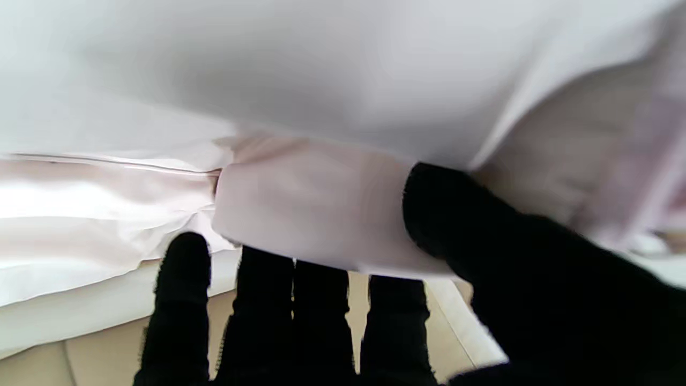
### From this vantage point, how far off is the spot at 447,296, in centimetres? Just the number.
38.1

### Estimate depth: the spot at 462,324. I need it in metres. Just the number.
0.376

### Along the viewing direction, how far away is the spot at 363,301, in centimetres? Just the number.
36.2

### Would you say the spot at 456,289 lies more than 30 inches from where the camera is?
No.

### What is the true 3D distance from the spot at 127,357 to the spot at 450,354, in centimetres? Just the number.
36.3

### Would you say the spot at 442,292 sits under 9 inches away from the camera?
No.

